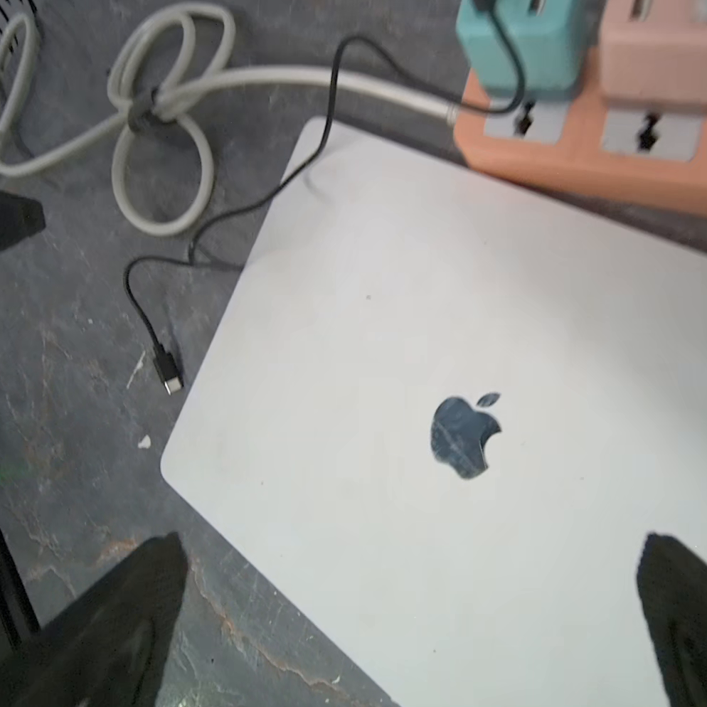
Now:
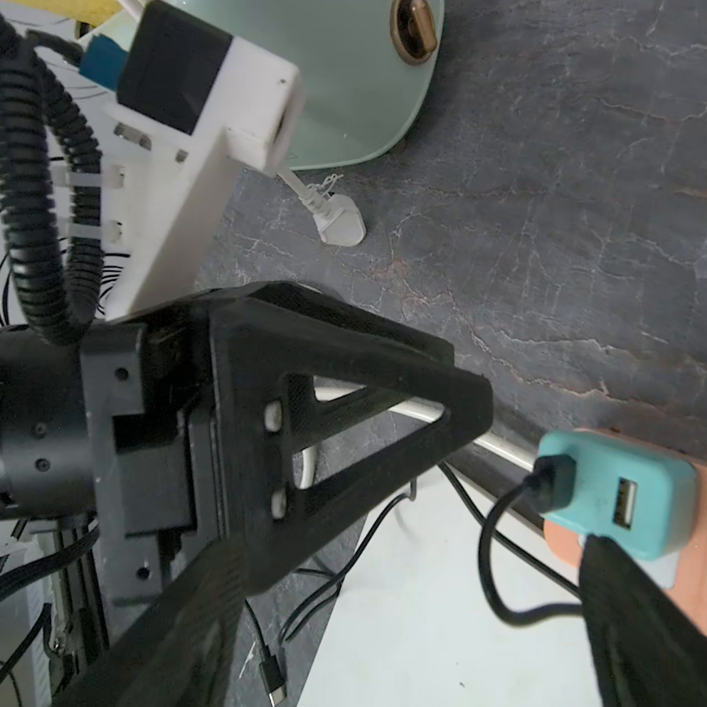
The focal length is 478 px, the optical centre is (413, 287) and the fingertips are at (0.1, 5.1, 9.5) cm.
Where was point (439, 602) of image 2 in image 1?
[349, 242]
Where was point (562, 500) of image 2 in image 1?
out of view
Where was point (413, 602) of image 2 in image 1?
[322, 251]
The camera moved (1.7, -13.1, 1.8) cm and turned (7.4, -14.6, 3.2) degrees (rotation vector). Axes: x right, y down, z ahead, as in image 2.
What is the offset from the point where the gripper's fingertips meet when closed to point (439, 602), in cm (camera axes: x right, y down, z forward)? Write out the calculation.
Same point in image 1: (349, 242)
Lens distortion: small, but non-square pixels can throw off triangulation
Depth by eye ≈ 23.1 cm
Right of the camera ≈ 1.3 cm
Down from the camera ≈ 14.2 cm
Offset = (right, down, depth) - fingertips = (1.3, 14.2, 23.1) - (0.1, 5.1, 9.5) = (1.2, 9.1, 13.6) cm
Between the fingers? no
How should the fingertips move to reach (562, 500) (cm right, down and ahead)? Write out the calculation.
Same point in image 1: out of view, so can't triangulate
Depth by eye ≈ 14.0 cm
Right of the camera ≈ 4.4 cm
Down from the camera ≈ 5.8 cm
Offset = (right, down, depth) - fingertips = (4.4, 5.8, 14.0) - (0.1, 5.1, 9.5) = (4.3, 0.7, 4.5) cm
Between the fingers? no
